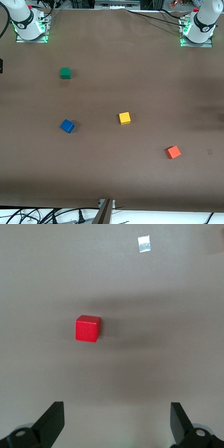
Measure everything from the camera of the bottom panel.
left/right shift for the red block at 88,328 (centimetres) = 8.2 to the left
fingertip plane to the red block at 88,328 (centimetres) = 25.3
